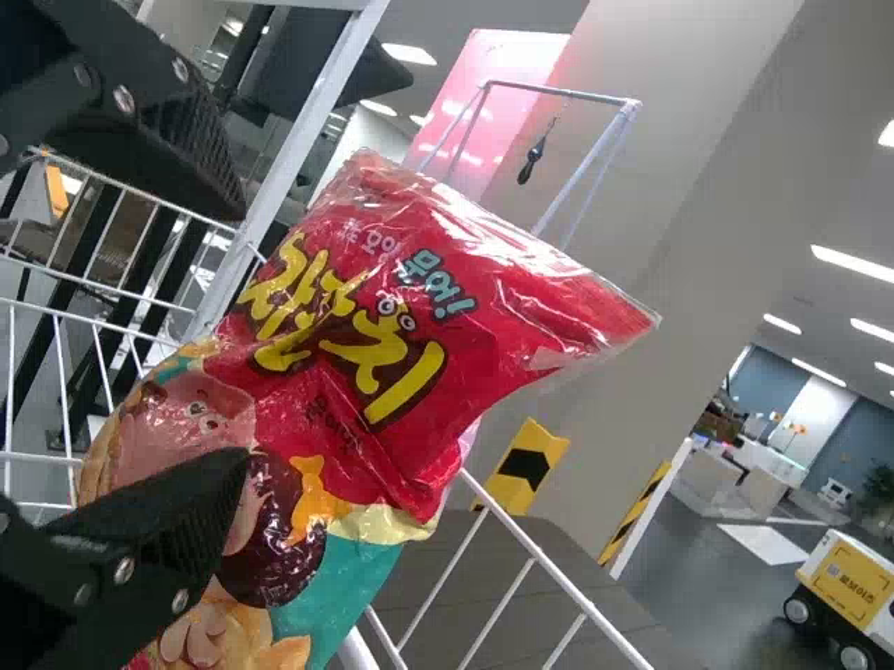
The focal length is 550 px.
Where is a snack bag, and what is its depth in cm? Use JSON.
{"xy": [401, 310], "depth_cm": 18.5}
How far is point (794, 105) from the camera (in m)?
1.363
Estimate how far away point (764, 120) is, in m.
1.327
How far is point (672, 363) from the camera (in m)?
1.599
